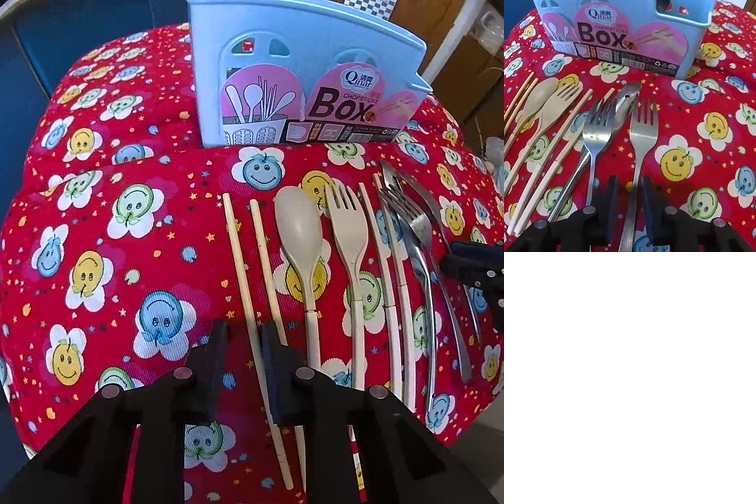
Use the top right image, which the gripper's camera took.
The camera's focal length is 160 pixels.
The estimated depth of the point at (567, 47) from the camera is 18 cm.
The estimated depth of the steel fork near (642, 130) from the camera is 13 cm.
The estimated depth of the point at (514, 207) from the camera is 12 cm.
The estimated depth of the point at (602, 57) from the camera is 17 cm.
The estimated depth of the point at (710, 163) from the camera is 12 cm.
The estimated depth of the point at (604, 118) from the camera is 13 cm.
